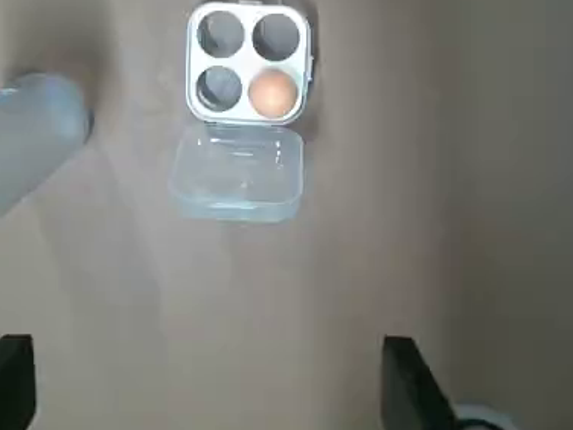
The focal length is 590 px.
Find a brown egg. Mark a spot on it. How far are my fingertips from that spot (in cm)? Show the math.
Where the fingertips would meet: pixel (212, 345), depth ≈ 15.6 cm
Brown egg: pixel (273, 92), depth ≈ 49.6 cm
Forward = object depth − fingertip depth = 49.6 − 15.6 = 34.0 cm
Right of the fingertips ≈ 3.3 cm
Down from the fingertips ≈ -10.2 cm
Total distance = √(forward² + right² + down²) = √(34.0² + 3.3² + (-10.2)²) = 35.7 cm
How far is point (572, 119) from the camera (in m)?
0.53
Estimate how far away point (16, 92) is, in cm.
48.1
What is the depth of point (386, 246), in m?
0.57
